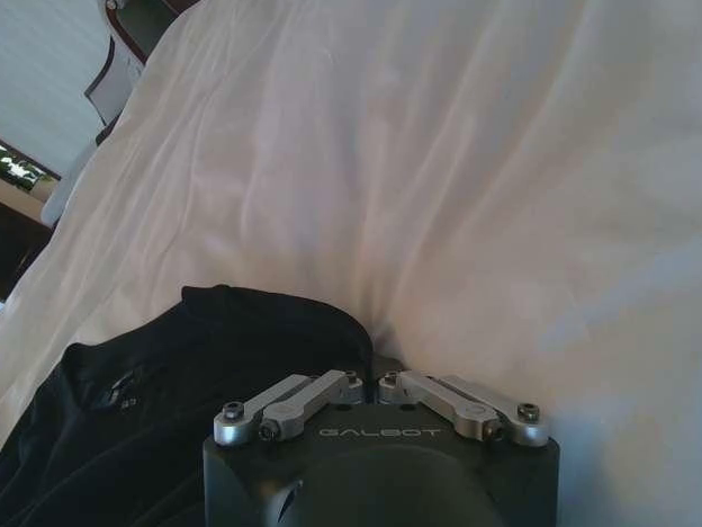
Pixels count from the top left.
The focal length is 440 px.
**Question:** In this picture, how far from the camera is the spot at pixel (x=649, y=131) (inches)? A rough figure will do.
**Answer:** Estimated at 6 in.

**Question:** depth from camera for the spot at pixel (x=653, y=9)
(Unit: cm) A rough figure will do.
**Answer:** Its depth is about 18 cm.

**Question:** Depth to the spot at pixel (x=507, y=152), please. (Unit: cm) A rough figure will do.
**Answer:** The camera is 19 cm from the spot at pixel (x=507, y=152).

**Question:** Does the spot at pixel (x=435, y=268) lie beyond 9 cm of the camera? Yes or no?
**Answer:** Yes.

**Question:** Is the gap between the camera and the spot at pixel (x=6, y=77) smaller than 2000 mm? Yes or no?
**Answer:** No.

